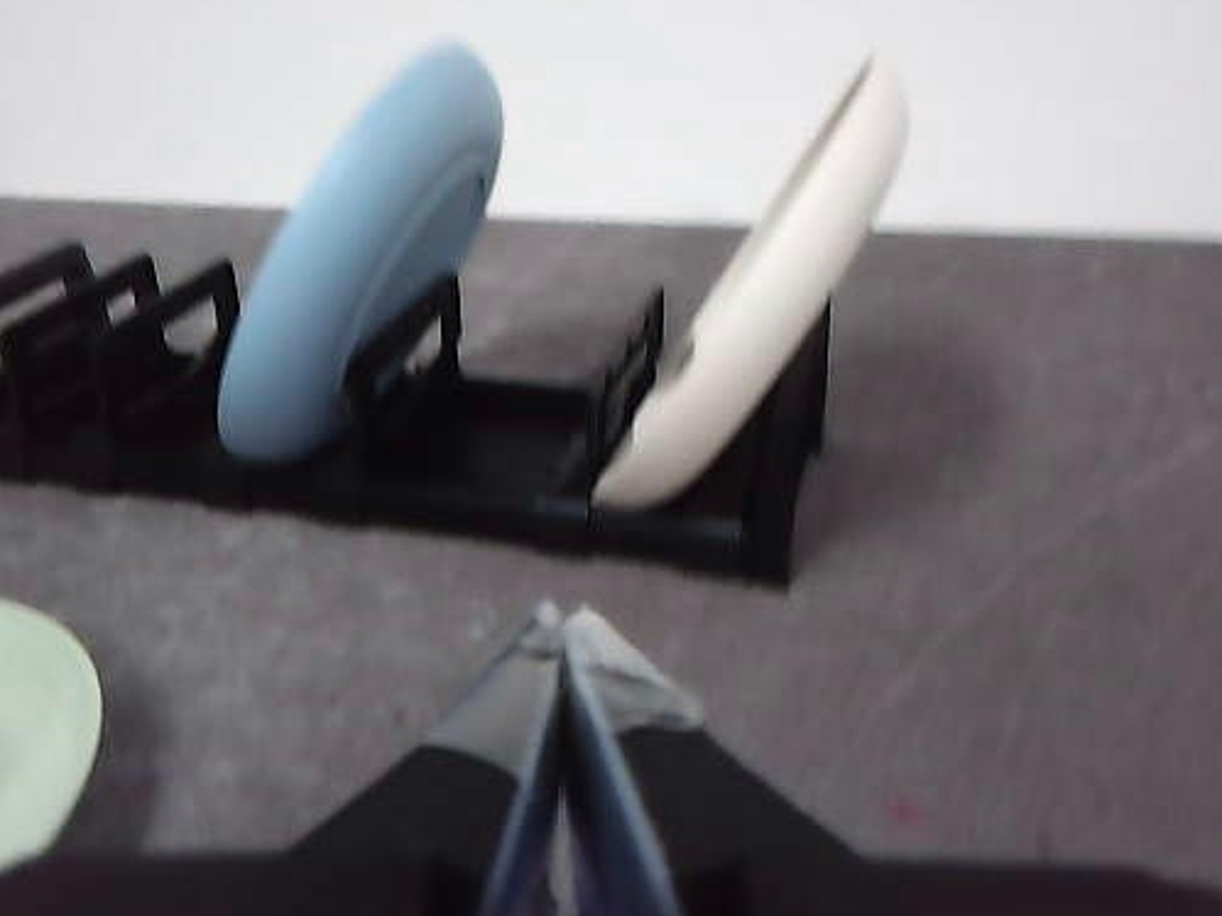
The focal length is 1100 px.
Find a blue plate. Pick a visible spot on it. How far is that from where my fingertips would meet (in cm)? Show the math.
Where the fingertips would meet: at (564, 643), depth ≈ 13.4 cm
Blue plate: at (390, 211), depth ≈ 39.0 cm
Forward = object depth - fingertip depth = 39.0 - 13.4 = 25.6 cm
Right of the fingertips ≈ -6.2 cm
Down from the fingertips ≈ -10.3 cm
Straight-line distance = √(forward² + right² + down²) = √(25.6² + (-6.2)² + (-10.3)²) = 28.3 cm
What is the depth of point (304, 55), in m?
0.819
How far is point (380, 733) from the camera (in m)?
0.359
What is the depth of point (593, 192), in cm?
80.8
